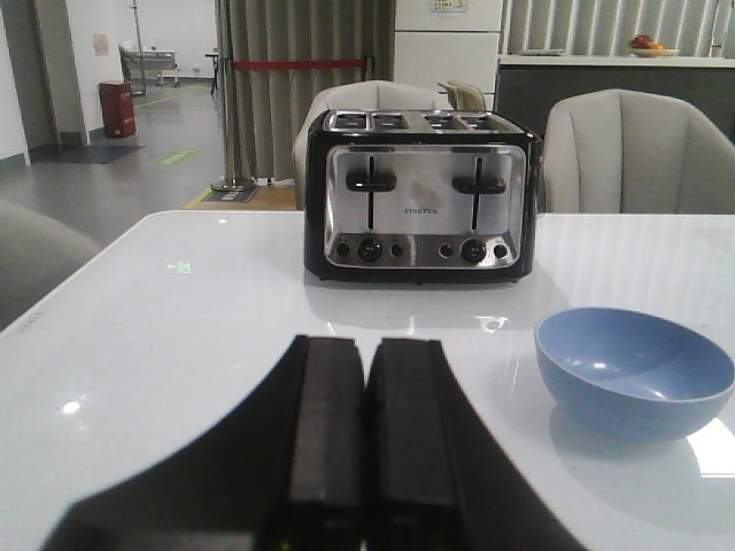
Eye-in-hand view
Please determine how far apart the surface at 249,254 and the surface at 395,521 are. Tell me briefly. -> About 70.0 cm, straight-line.
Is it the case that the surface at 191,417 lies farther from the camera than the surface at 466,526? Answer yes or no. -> yes
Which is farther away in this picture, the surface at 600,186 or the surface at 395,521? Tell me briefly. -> the surface at 600,186
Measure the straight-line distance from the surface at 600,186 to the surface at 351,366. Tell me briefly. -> Approximately 137.5 cm.
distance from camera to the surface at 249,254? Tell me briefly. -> Somewhere near 75.0 cm.
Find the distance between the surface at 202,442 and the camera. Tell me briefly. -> I'd say 7.8 cm.
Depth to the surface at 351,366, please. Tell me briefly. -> The surface at 351,366 sits about 10.4 cm away.
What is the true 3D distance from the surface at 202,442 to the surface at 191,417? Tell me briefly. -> 37.7 cm
